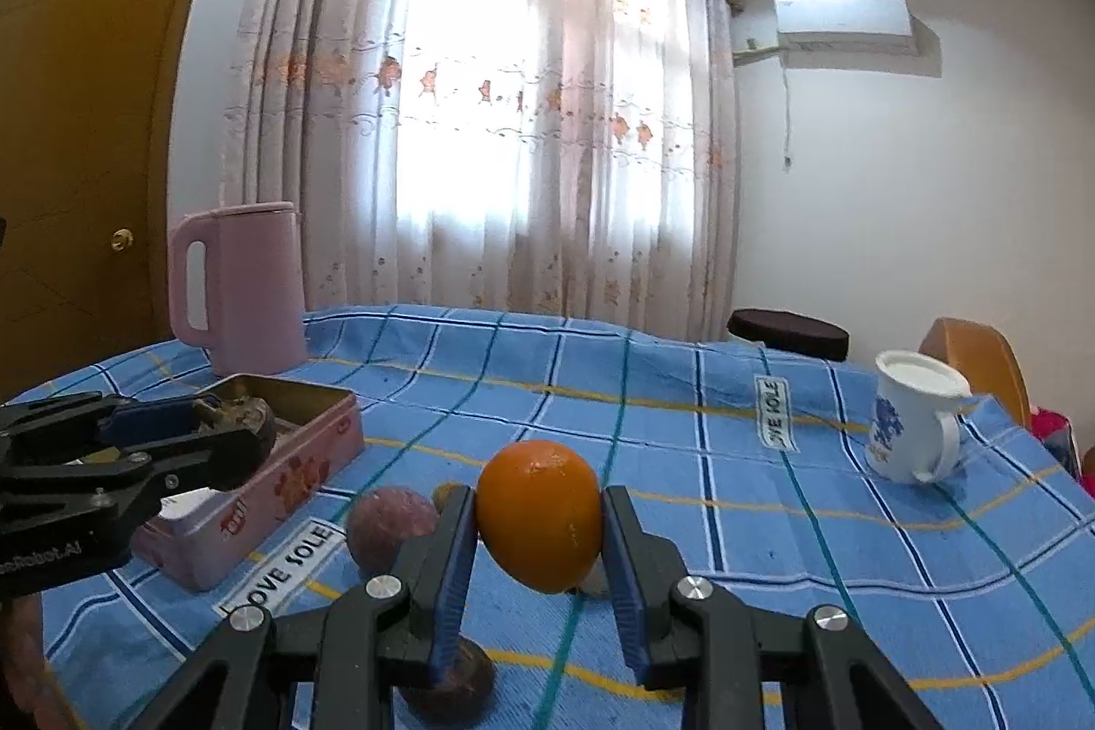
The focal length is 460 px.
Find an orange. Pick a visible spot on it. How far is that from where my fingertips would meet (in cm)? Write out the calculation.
Where the fingertips would meet: at (537, 506), depth ≈ 12.9 cm
Orange: at (538, 524), depth ≈ 10.7 cm
Ahead = object depth − fingertip depth = 10.7 − 12.9 = -2.2 cm
Right of the fingertips ≈ 0.0 cm
Down from the fingertips ≈ -0.2 cm
Straight-line distance = √(ahead² + right² + down²) = √((-2.2)² + 0.0² + (-0.2)²) = 2.2 cm
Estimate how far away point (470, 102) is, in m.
1.24
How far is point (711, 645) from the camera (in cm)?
6.2
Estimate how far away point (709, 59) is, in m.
1.86
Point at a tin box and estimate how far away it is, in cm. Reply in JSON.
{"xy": [280, 471], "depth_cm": 25.7}
